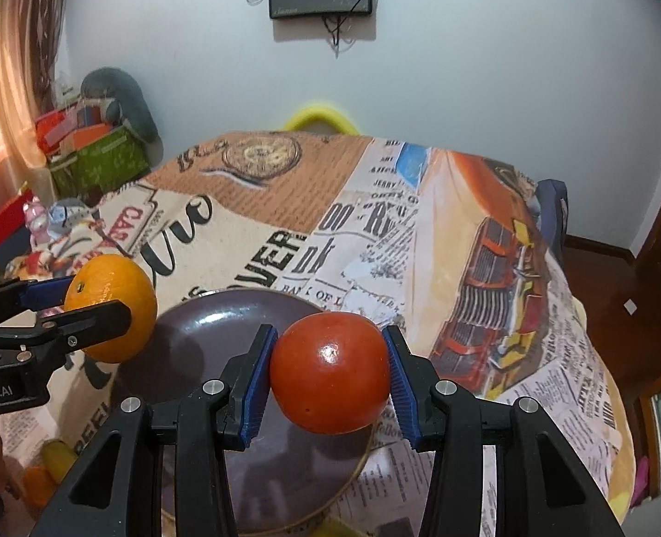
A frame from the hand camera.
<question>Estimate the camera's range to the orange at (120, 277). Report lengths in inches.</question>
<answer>5.0</answer>
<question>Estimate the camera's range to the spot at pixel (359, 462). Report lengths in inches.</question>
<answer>5.5</answer>
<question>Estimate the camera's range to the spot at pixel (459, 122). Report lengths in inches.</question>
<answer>39.6</answer>
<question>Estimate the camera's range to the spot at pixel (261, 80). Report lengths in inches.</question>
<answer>39.9</answer>
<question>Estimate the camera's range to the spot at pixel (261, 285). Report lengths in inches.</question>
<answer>10.8</answer>
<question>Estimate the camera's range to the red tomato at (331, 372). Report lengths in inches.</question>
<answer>3.4</answer>
